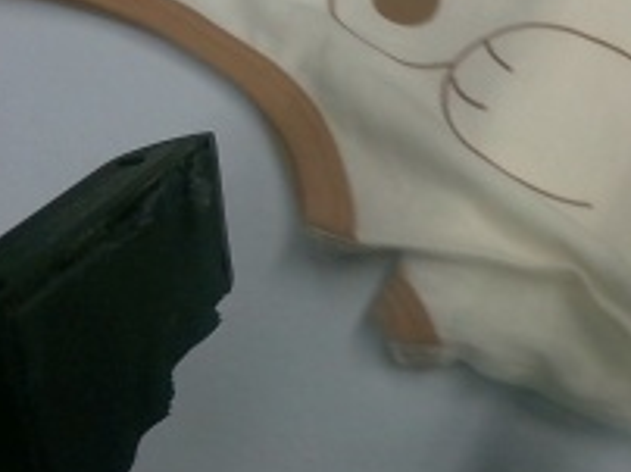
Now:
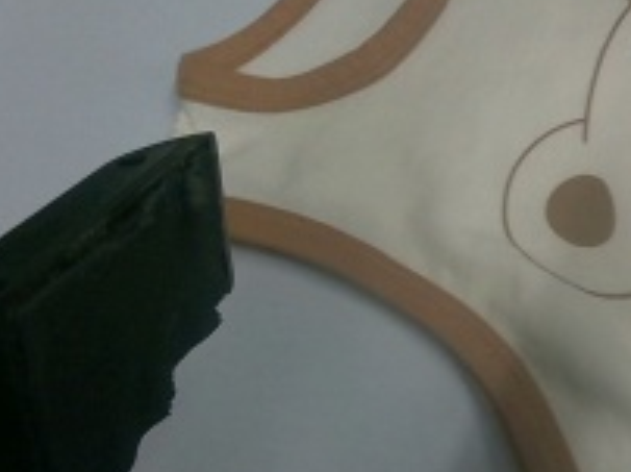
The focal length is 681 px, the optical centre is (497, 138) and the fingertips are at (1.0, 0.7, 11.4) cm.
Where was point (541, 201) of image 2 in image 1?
out of view
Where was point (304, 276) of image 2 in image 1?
[120, 31]
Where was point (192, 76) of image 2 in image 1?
out of view
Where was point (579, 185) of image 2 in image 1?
out of view
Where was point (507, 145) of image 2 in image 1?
out of view
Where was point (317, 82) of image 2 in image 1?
out of view
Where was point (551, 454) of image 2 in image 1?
[331, 188]
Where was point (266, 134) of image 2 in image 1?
out of view
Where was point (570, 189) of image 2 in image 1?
out of view
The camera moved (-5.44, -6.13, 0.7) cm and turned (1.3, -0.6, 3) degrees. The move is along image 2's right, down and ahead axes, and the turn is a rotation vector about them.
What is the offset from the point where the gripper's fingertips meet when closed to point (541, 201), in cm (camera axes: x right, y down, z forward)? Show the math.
Match in image 1: out of view, so can't triangulate
Estimated depth ≈ 20.7 cm
Right of the camera = (x - centre x) * depth / focal length = (541 - 497) * 20.7 / 681 = 1.3 cm
Down from the camera = (y - centre y) * depth / focal length = (201 - 138) * 20.7 / 681 = 1.9 cm
From the fingertips = (right, down, depth) - fingertips = (1.3, 1.9, 20.7) - (1.0, 0.7, 11.4) = (0.3, 1.2, 9.3) cm
Between the fingers? no
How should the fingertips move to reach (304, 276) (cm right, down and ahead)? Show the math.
Match in image 1: (120, 31)
Lens distortion: small
Without the rotation = (120, 31) rotated by (-1.3, 0.6, -3) degrees = (126, 67)
Parallax in y = 67 - 276 = -209 px
Pixels from centre = 67 - 138 = -71 px
Depth = (focal length * move down - pixels from centre * move ahead) / parallax = (681 * (-6.13) - (-71) * 0.7) / (-209) = (-4174.53 - (-49.7)) / (-209) = -4124.83 / (-209) = 19.7 cm
Right of the camera = (x - centre x) * depth / focal length = (304 - 497) * 19.7 / 681 = -5.6 cm
Down from the camera = (y - centre y) * depth / focal length = (276 - 138) * 19.7 / 681 = 4.0 cm
From the fingertips = (right, down, depth) - fingertips = (-5.6, 4.0, 19.7) - (1.0, 0.7, 11.4) = (-6.6, 3.3, 8.3) cm
Between the fingers? no
